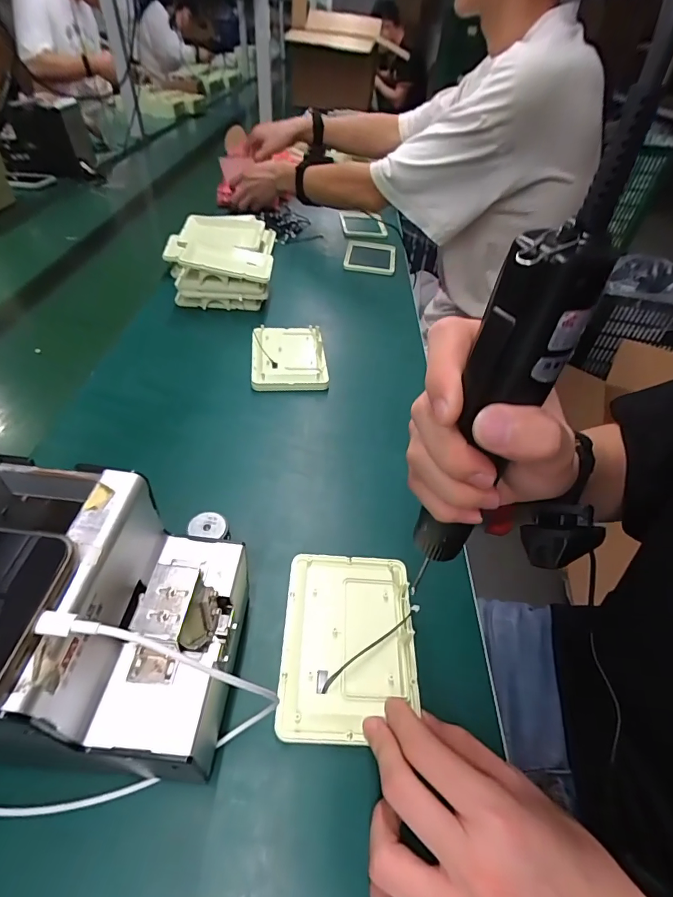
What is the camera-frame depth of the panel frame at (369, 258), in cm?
88.5
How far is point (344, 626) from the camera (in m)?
0.316
